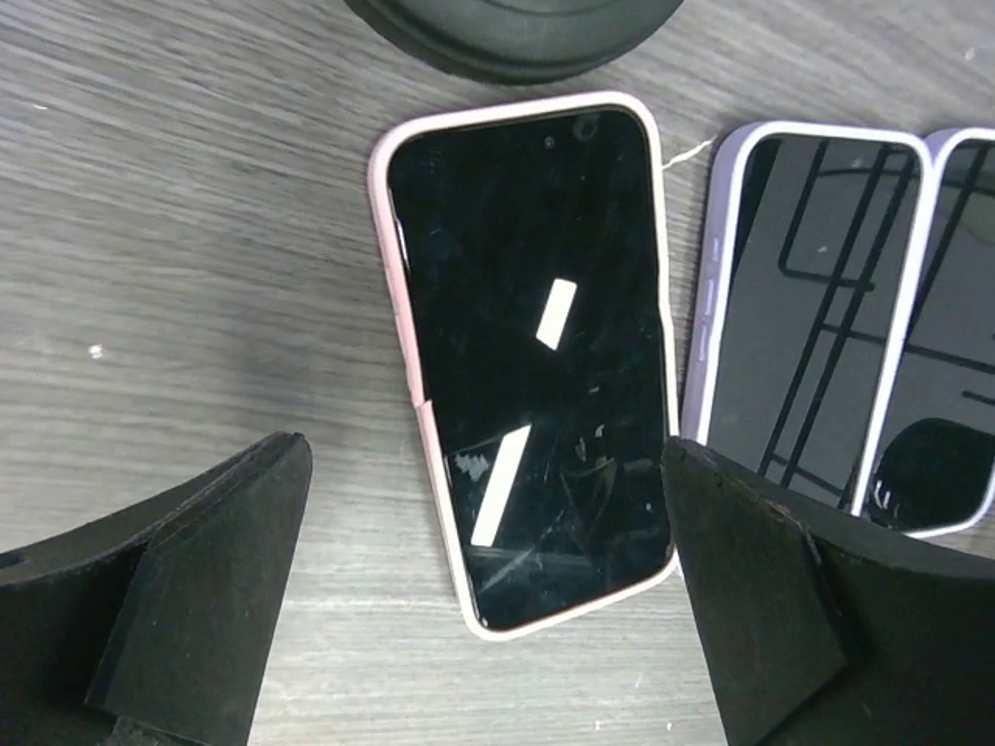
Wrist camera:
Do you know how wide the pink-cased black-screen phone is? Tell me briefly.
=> 7.8 cm or so.
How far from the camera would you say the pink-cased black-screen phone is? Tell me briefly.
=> 16.5 cm, roughly.
